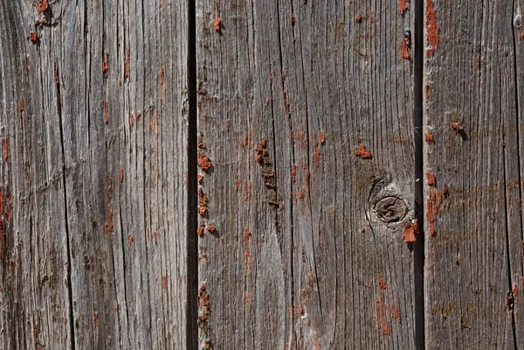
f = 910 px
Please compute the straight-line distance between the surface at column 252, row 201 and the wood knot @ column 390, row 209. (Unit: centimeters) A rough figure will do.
9 centimeters
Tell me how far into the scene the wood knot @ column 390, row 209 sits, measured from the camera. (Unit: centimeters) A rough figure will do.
59 centimeters
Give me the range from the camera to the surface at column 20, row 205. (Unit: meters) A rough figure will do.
0.64 meters
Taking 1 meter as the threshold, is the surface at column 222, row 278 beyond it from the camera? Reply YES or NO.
NO
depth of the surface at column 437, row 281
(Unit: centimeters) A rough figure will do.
59 centimeters
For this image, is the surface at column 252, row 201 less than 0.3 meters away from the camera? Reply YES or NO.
NO
